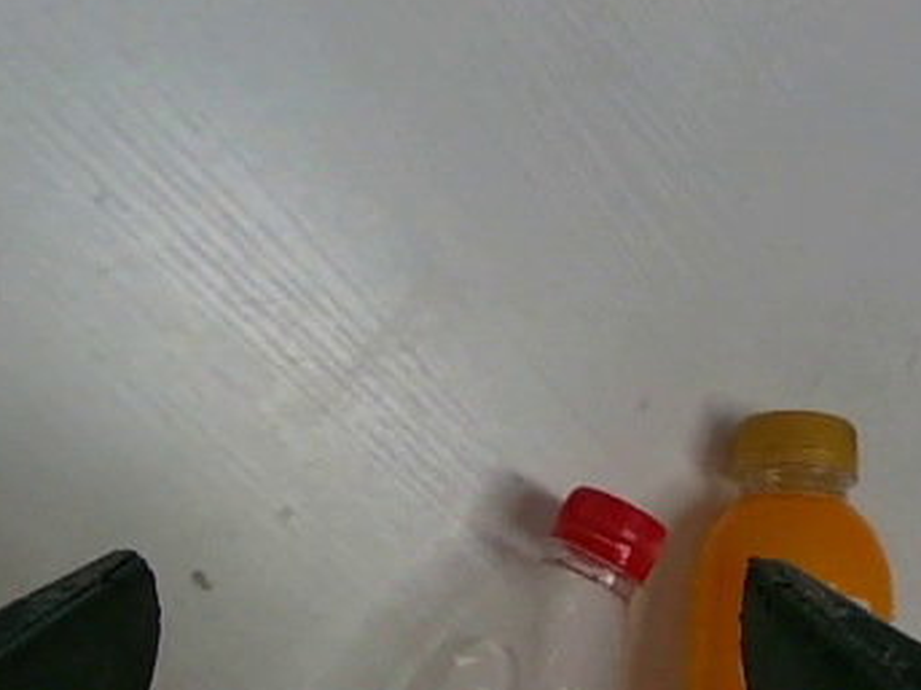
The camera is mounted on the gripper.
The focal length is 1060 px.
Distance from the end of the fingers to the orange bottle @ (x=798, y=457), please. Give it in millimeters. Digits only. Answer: 213
